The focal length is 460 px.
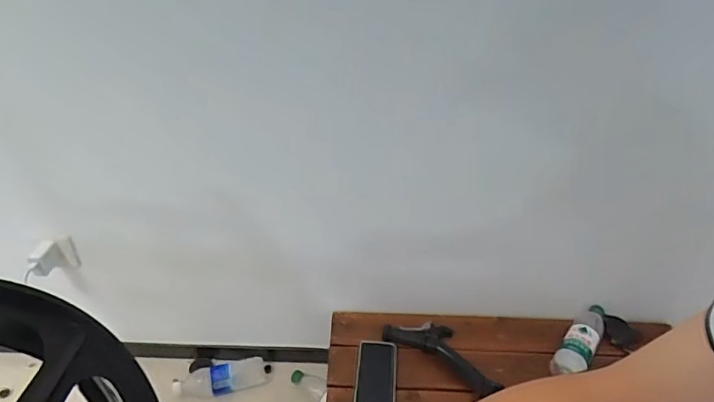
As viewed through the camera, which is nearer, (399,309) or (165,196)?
(165,196)

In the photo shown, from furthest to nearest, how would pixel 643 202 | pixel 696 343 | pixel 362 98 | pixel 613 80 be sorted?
1. pixel 643 202
2. pixel 613 80
3. pixel 362 98
4. pixel 696 343

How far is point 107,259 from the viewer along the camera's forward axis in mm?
992

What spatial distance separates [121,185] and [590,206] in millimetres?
899

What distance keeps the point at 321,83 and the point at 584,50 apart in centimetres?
36.4

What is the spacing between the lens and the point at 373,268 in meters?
1.008

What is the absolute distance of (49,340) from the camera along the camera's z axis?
451mm

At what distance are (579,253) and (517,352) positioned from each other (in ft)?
0.822

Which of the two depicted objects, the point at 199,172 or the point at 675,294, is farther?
the point at 675,294

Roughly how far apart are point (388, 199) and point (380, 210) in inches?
1.32

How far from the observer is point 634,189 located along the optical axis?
881 millimetres

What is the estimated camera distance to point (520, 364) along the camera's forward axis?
0.968 meters

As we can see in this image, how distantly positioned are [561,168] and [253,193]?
0.557 m

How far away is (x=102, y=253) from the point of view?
0.983 m

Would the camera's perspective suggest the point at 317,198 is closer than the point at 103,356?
No

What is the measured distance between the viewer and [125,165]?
0.820 m

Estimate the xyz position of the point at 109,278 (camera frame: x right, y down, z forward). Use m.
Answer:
(-0.548, 0.172, 1.021)

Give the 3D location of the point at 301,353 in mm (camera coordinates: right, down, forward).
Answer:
(-140, 382, 1155)

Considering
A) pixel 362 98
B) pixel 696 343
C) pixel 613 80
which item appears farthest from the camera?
pixel 613 80

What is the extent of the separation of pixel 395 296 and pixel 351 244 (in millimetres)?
200

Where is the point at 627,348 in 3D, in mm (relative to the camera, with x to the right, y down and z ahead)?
(587, 320, 1002)

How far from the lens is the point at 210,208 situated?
2.896ft

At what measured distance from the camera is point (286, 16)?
1.283 feet
